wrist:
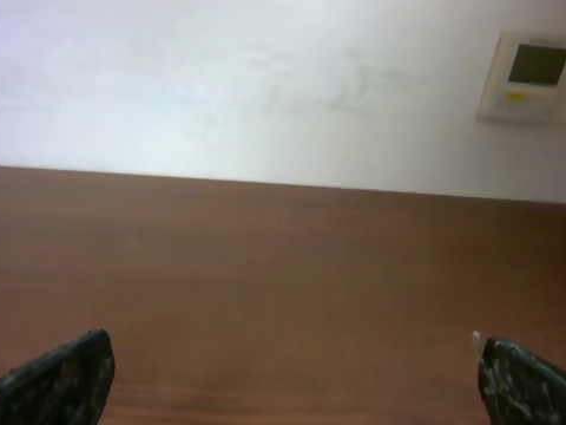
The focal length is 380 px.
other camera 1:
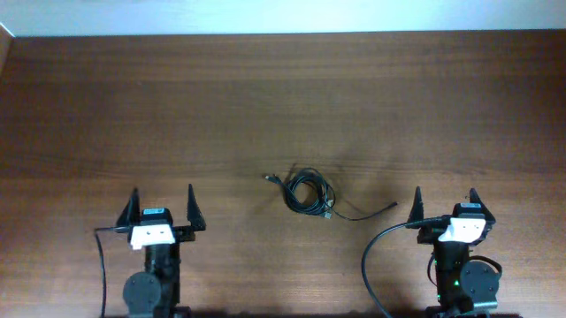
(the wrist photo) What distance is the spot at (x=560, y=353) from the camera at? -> ~13.3 inches.
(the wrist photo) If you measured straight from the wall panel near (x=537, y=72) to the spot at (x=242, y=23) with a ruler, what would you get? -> ~17.5 inches.
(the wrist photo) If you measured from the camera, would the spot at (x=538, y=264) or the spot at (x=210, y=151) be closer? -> The spot at (x=538, y=264).
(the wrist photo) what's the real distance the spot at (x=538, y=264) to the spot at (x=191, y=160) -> ~20.3 inches.
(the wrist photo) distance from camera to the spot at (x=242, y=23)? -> ~20.9 inches.
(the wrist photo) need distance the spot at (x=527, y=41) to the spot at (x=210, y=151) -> ~19.8 inches.
